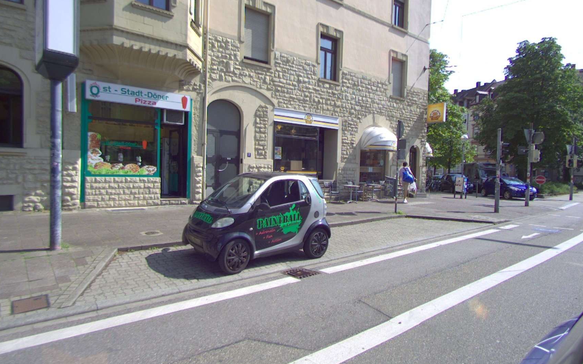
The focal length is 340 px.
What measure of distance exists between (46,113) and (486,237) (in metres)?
11.9

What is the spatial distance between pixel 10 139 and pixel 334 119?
38.0 ft

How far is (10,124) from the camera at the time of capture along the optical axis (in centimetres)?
875

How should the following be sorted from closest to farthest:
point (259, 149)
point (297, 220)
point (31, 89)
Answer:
1. point (297, 220)
2. point (31, 89)
3. point (259, 149)

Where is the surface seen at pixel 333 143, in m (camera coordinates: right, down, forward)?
(1.90, -1.70, 15.72)

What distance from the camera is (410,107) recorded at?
1876 cm

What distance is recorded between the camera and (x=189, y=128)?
1098cm

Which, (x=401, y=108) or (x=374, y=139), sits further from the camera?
(x=401, y=108)

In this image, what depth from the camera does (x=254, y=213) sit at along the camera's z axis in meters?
5.44

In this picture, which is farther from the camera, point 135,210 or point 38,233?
point 135,210

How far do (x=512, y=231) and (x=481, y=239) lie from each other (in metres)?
2.40

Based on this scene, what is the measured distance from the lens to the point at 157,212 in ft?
30.2

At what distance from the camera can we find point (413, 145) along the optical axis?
19.5 metres

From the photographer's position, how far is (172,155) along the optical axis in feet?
39.9

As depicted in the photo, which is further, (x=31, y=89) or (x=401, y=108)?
(x=401, y=108)

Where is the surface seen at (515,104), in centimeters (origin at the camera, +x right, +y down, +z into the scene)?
(2019, -676, 3178)

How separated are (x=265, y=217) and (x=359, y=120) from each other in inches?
465

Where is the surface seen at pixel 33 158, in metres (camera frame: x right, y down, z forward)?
(-6.71, -0.58, 8.46)

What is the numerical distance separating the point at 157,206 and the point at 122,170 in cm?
145

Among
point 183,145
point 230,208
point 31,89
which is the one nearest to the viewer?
point 230,208

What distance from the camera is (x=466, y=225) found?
10.9 metres

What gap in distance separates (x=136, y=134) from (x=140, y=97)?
3.88 meters

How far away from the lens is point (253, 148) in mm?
12661
